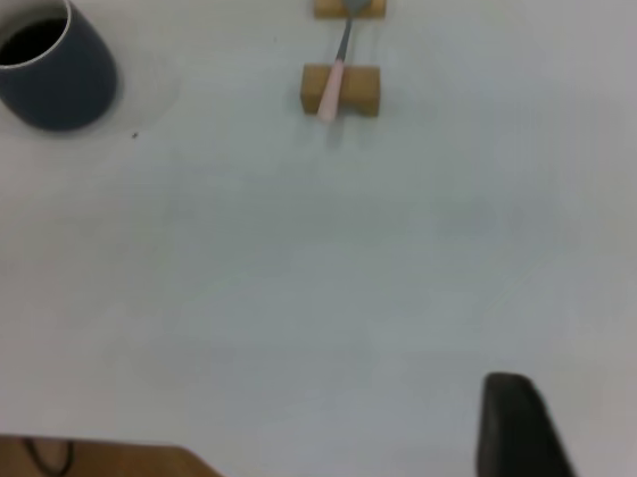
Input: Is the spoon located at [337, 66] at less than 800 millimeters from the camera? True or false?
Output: true
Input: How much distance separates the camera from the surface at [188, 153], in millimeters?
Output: about 589 millimeters
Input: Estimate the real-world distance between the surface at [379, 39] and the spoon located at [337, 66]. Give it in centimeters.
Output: about 7.1 centimeters
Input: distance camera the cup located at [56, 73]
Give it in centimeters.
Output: about 55.3 centimeters
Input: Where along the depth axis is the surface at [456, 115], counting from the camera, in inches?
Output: about 22.9 inches
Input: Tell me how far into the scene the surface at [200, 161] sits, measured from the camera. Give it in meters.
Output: about 0.585 meters
